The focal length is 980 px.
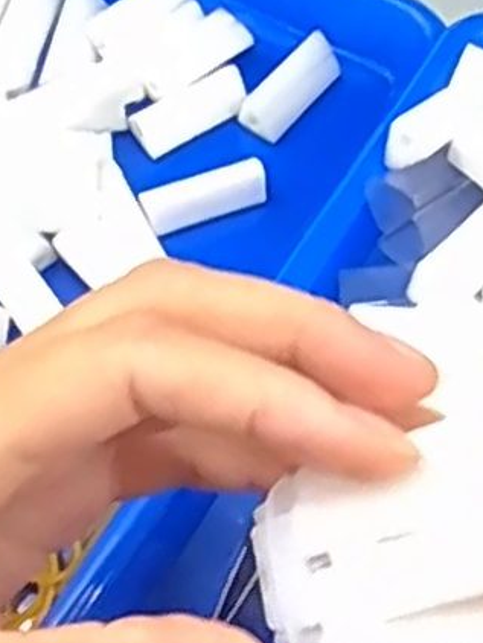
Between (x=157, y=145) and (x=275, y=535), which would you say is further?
(x=157, y=145)

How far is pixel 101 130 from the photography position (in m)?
0.37

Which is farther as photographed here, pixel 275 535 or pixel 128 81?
pixel 128 81

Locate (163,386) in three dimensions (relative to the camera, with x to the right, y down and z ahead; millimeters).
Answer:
(-13, 11, 159)

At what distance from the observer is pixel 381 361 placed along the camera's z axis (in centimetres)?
17.9

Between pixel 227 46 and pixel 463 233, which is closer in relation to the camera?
pixel 463 233

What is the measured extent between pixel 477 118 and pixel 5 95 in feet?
0.57

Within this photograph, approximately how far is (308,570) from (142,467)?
0.06 m

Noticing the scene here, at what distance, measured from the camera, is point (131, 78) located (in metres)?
0.38

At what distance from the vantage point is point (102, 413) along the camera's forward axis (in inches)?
6.36

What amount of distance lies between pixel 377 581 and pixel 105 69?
0.26 metres

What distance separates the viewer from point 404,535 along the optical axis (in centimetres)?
16.7

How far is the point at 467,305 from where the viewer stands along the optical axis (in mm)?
320

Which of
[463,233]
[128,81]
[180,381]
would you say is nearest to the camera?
[180,381]

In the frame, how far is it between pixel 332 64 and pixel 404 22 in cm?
3.2

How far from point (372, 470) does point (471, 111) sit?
22.5cm

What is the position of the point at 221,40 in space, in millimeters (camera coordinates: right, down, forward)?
(-8, -111, 392)

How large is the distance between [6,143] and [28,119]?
0.01 metres

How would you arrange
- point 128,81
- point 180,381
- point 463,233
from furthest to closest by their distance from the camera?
point 128,81
point 463,233
point 180,381

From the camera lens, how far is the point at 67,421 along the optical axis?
0.16 meters

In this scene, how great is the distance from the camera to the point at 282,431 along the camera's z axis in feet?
0.52

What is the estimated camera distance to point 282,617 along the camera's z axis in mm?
171

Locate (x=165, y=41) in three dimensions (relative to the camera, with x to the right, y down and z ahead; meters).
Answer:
(-0.030, -0.109, 0.387)
